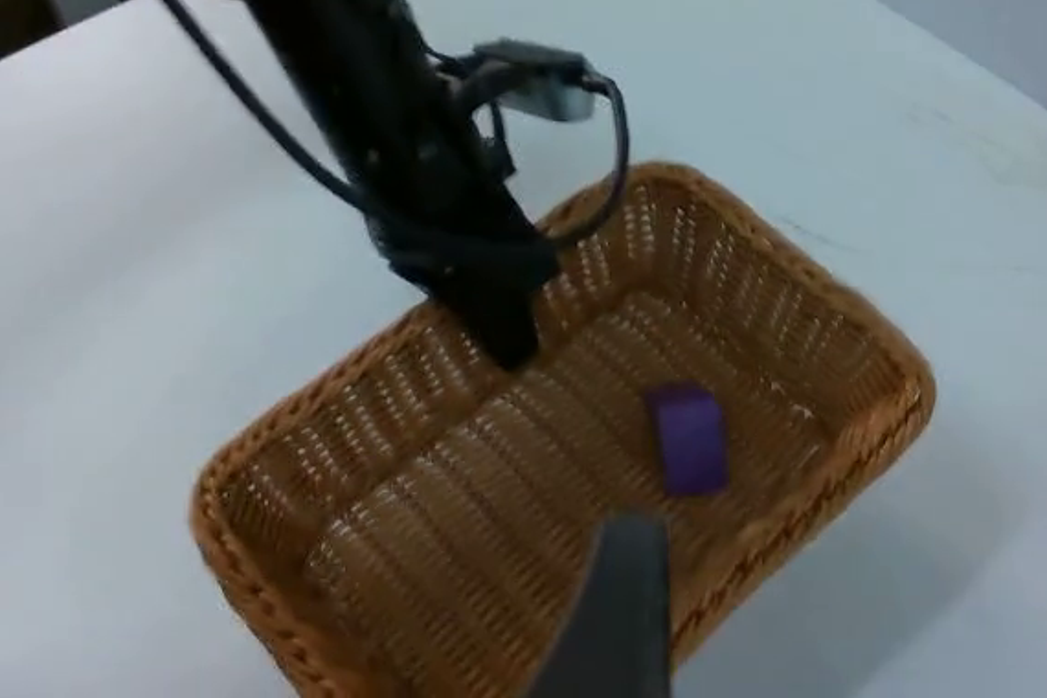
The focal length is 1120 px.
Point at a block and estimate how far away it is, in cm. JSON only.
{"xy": [691, 438], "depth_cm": 54.4}
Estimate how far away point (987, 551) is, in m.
0.548
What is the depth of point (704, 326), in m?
0.614
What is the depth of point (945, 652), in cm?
51.7
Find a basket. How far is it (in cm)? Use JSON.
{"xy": [895, 368], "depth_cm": 52.6}
